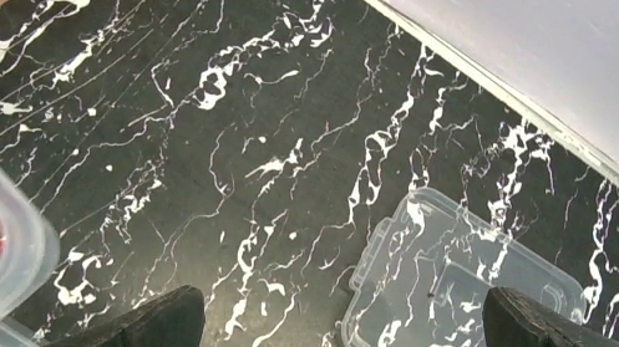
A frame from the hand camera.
Distance from the fingertips to the lid at pixel column 434, row 259: 0.329m.
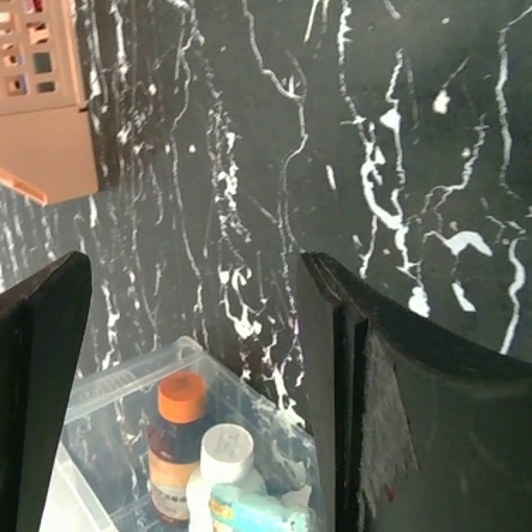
Distance from the fingertips to the lid at pixel column 182, row 390: 0.205m.
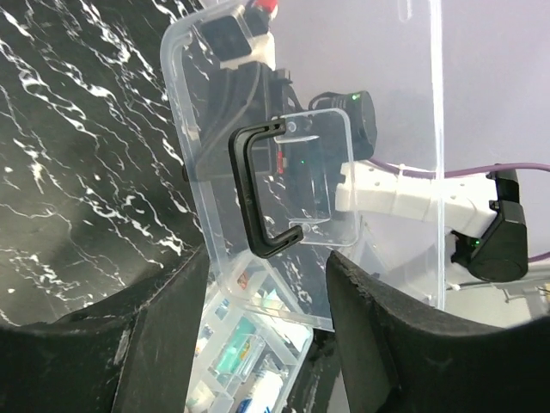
Distance from the fingertips to the dark handle at pixel column 264, row 247: 0.047m.
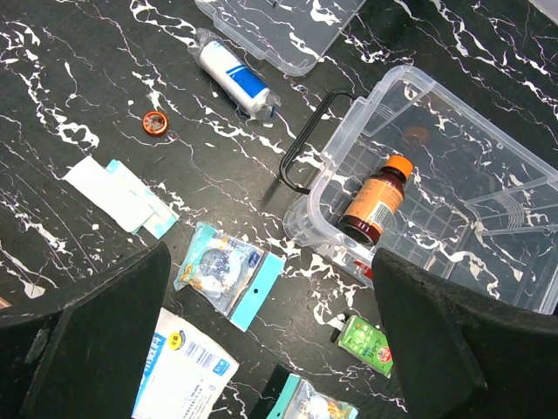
Distance from the fingertips to the green label at pixel column 359, row 338: 0.242m.
